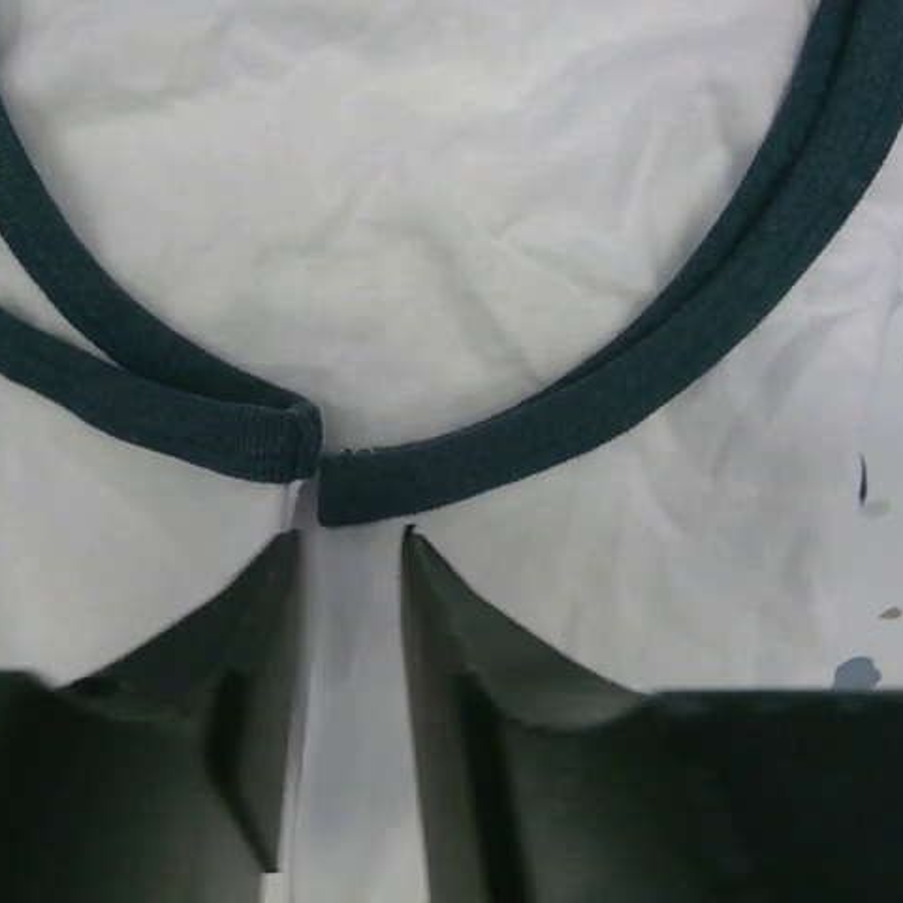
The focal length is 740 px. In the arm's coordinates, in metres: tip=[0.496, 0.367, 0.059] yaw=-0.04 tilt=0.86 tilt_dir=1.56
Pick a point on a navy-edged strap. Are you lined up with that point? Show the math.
Navy-edged strap: at (853, 89)
Where the gripper would land if lowered vertically: (355, 532)
Error right in the picture: about 0.110 m
Error up in the picture: about 0.100 m
Picture right, in the arm's axes = (cos(yaw), sin(yaw)) = (cos(-0.04), sin(-0.04)) = (0.999, -0.040)
Picture up, in the arm's axes = (-sin(yaw), cos(yaw)) = (0.040, 0.999)
Move = error right * picture right + error up * picture up = 0.110 * (0.999, -0.040) + 0.100 * (0.040, 0.999) = (0.114, 0.096) m
Goal = tip + move = (0.496, 0.367) + (0.114, 0.096) = (0.610, 0.463) m
Distance to move = sqrt(0.114^2 + 0.096^2) = 0.149 m
Lined up (within 0.02 m)? 0.149 >= 0.02, so no
